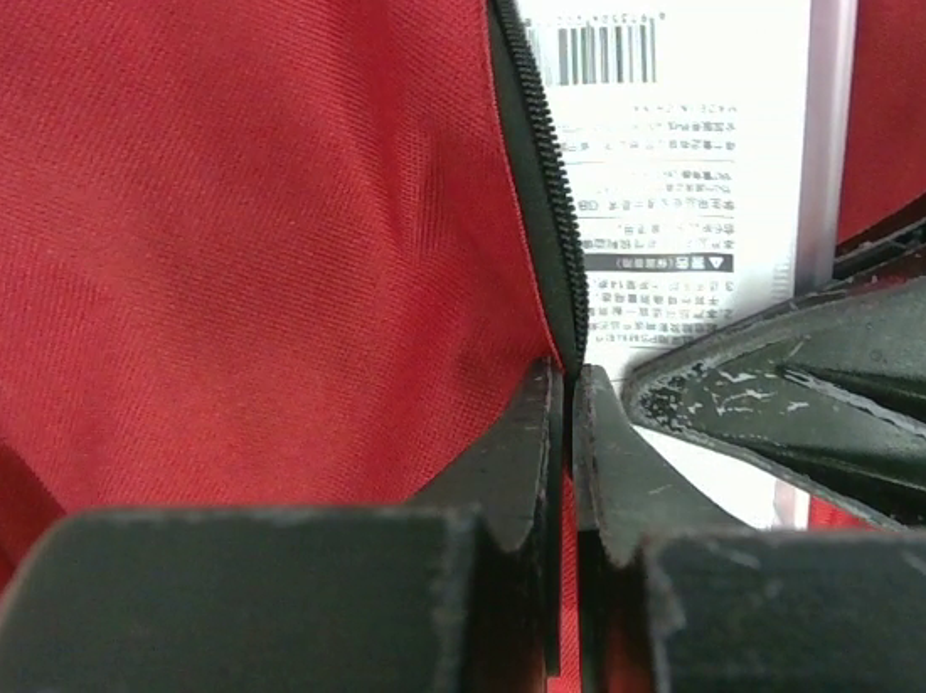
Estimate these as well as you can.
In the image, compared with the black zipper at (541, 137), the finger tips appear lower.
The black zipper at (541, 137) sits 2.0 in from the gripper's fingertips.
